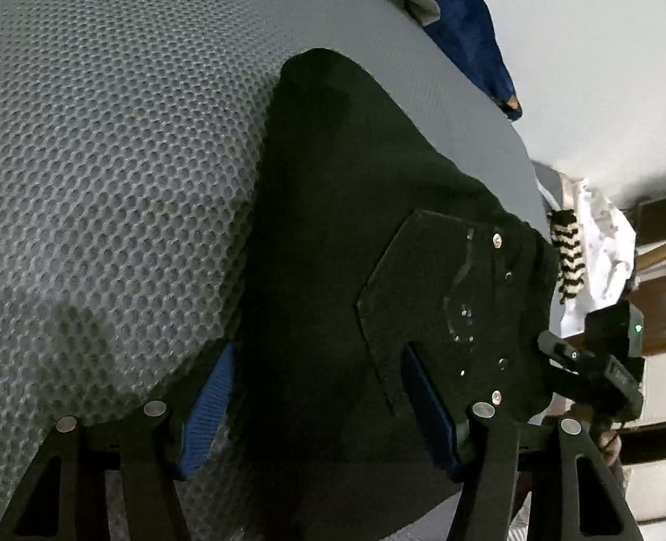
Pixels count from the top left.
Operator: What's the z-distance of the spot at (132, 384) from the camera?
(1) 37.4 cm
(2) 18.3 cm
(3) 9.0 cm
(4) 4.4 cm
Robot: 3
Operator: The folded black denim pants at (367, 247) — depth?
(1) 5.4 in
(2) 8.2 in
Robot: 1
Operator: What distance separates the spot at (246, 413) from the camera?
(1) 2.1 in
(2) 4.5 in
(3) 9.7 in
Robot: 2
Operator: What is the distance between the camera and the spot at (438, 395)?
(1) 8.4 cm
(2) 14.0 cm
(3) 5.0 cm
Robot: 1
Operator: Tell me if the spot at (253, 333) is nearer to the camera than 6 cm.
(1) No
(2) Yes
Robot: 1
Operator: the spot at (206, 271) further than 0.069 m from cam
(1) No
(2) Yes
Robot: 2
